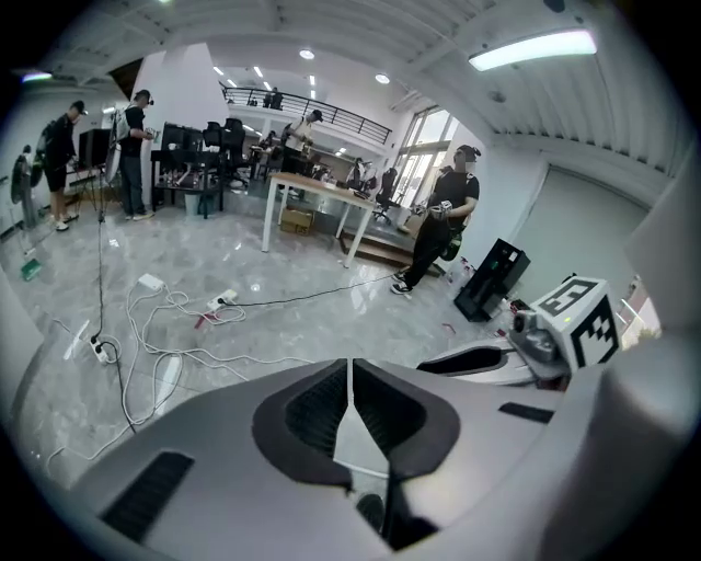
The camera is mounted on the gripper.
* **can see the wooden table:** yes
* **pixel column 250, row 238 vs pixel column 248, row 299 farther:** pixel column 250, row 238
